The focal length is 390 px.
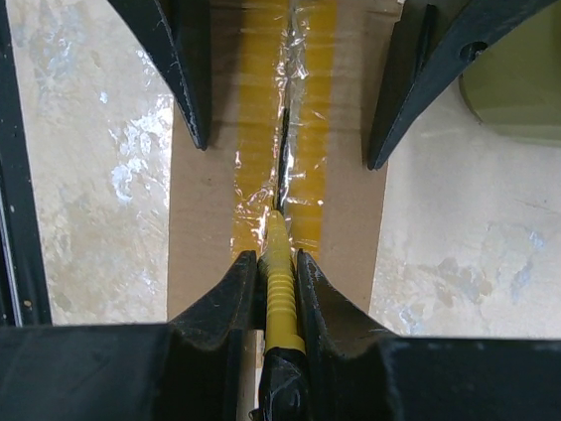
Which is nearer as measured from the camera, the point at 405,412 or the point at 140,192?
the point at 405,412

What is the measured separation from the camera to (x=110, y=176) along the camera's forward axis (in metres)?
0.341

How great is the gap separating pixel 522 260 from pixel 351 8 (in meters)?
0.293

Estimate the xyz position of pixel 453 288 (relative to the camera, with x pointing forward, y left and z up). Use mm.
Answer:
(363, -162, -73)

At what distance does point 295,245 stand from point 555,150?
0.922 feet

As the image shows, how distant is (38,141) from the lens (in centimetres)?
33.5

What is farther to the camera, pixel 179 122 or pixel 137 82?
pixel 137 82

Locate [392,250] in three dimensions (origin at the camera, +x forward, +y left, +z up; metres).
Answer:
(0.356, -0.102, -0.037)

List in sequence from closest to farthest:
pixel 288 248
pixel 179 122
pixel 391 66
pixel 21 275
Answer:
pixel 288 248 → pixel 391 66 → pixel 179 122 → pixel 21 275

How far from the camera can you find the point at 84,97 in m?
0.329

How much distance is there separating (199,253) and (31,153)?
22.7 centimetres

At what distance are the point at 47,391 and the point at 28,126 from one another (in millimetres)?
371

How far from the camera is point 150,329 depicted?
1.36 inches

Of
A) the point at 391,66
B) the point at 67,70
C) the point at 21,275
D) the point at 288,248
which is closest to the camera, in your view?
the point at 288,248

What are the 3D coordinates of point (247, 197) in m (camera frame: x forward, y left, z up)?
(0.204, 0.017, 0.007)

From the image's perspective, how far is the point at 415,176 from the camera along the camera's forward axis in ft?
1.130

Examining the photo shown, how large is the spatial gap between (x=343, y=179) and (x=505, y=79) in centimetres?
13.6

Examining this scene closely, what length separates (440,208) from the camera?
13.77 inches

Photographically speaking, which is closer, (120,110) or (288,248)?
(288,248)

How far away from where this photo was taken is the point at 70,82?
1.070 feet

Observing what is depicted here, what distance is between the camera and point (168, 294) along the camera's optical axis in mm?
214

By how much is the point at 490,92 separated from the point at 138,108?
0.274 meters

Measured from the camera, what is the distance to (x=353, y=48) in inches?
7.63
